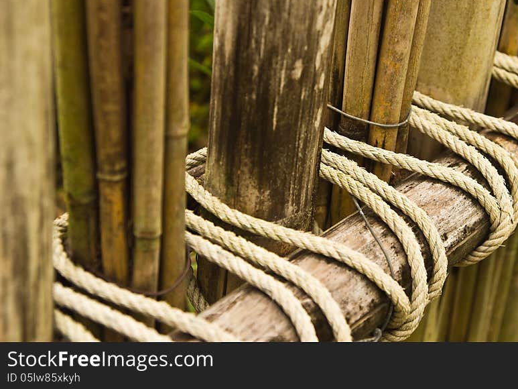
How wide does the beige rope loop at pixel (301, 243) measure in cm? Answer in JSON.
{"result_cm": 1.0}
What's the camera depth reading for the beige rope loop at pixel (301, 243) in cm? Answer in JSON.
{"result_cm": 70.2}
